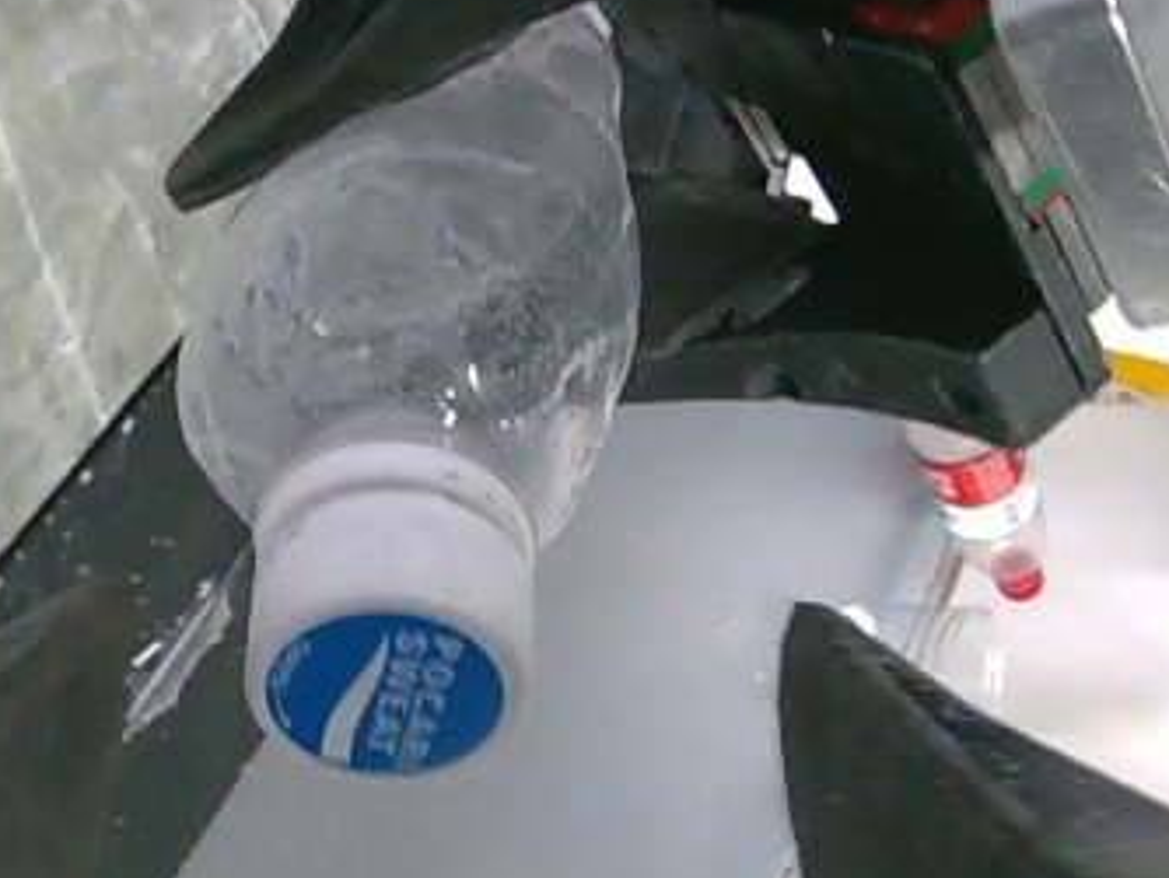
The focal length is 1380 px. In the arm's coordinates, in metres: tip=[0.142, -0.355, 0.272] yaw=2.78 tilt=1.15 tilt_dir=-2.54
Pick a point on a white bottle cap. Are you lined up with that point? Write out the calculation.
White bottle cap: pixel (393, 603)
Spot straight below the gripper: (455, 619)
Gap right in the image ≈ -0.016 m
Gap up in the image ≈ 0.005 m
Image right, in the arm's axes = (cos(yaw), sin(yaw)) = (cos(2.78), sin(2.78)) = (-0.935, 0.354)
Image up, in the arm's axes = (-sin(yaw), cos(yaw)) = (-0.354, -0.935)
Move = gap right · image right + gap up · image up = -0.016 · (-0.935, 0.354) + 0.005 · (-0.354, -0.935) = (0.013, -0.010) m
New position = tip + move = (0.142, -0.355) + (0.013, -0.010) = (0.155, -0.365) m
Length of the move = √(0.013² + (-0.010)²) = 0.016 m
Lined up (within 0.02 m)? 0.016 < 0.02, so yes
